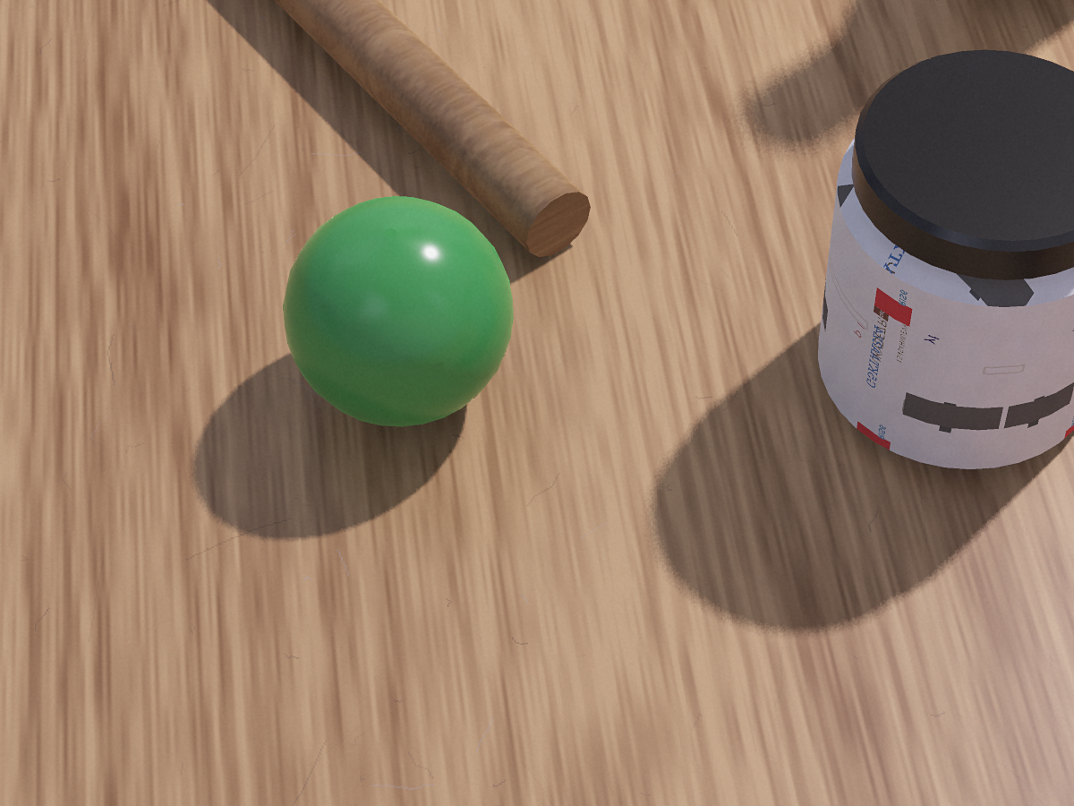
**Question:** Depth estimate for the ball at (398,311), please. In inches, please. Digits only.
**Answer:** 25.0

**Question:** Depth estimate for the jar at (957,262), please. In inches, please. Digits only.
**Answer:** 23.8

**Question:** Depth estimate for point (1012,156), please. In inches, please. Digits only.
**Answer:** 24.2

**Question:** Depth estimate for point (476,353), please. In inches, please. Digits only.
**Answer:** 25.6

**Question:** Depth estimate for point (926,397), please. In inches, please. Digits only.
**Answer:** 25.3

